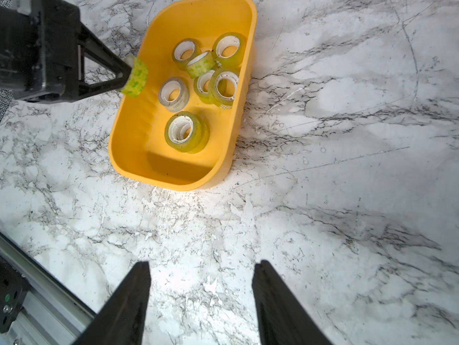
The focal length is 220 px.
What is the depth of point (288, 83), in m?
0.286
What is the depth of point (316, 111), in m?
0.263
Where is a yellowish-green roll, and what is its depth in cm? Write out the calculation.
Pixel: (203, 62)
Opposite edges: (188, 71), (213, 57)
Apparent span = √((213 − 188)² + (71 − 57)²) = 29 px
Physical span ≈ 4.0 cm
Distance from the camera = focal length × physical span / apparent span = 220 × 4.0 / 29 = 30.3 cm
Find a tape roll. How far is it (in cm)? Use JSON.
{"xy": [175, 105], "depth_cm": 32.4}
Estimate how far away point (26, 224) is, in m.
0.398
